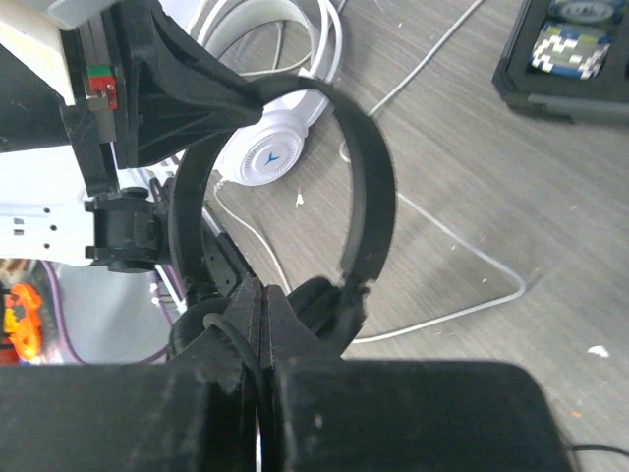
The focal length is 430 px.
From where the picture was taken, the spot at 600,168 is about 12.1 in away.
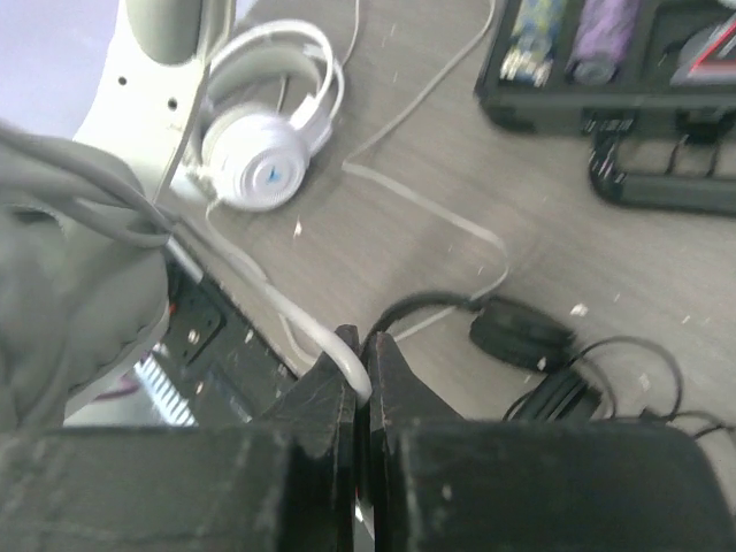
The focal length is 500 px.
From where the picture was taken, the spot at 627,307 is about 13.7 in away.
